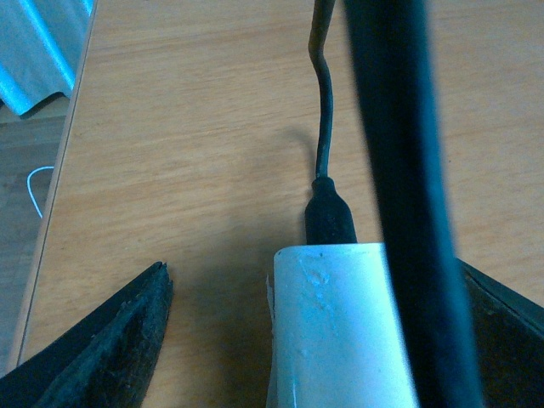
the charger at <341, 331> camera depth: 8 cm.
point <346, 131> depth: 16 cm.
Distance (point <346, 131>, the charger at <341, 331>): 11 cm.
measured distance point <304, 178> to point <139, 131>: 8 cm.
sensor-to-point <304, 178> distance: 14 cm.
point <192, 233> observed depth: 13 cm.
less depth (point <139, 131> vs point <62, 286>): Point <62, 286>.
